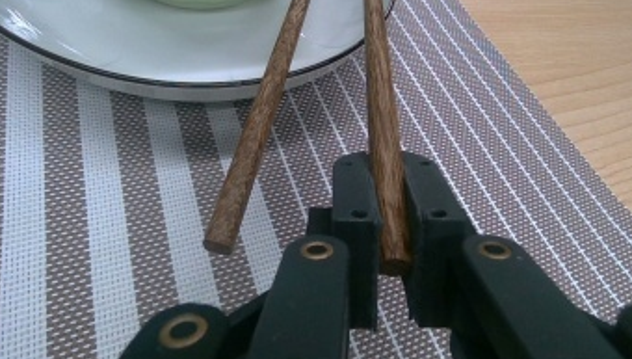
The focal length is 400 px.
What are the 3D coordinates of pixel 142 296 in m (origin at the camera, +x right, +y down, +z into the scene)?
(-0.052, 0.035, 0.125)

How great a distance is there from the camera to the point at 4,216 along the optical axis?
0.131 metres

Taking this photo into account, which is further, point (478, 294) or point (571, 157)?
point (571, 157)

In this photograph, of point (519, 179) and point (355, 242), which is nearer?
point (355, 242)

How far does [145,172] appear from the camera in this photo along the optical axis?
0.146m

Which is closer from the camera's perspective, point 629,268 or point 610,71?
point 629,268

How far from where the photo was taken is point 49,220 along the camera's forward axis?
132 mm

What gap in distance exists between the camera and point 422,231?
76 millimetres

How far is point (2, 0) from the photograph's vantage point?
15.3 centimetres

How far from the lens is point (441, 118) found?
18.5 cm

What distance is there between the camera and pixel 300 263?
69mm

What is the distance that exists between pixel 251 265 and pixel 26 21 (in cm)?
12.6

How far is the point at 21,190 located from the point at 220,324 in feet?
0.373

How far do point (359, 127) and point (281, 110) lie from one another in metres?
0.034

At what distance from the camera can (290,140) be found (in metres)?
0.164

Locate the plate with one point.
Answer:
(67, 53)

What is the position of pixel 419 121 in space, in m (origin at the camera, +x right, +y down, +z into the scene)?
(0.047, -0.026, 0.181)

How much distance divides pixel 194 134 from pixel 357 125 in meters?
0.067
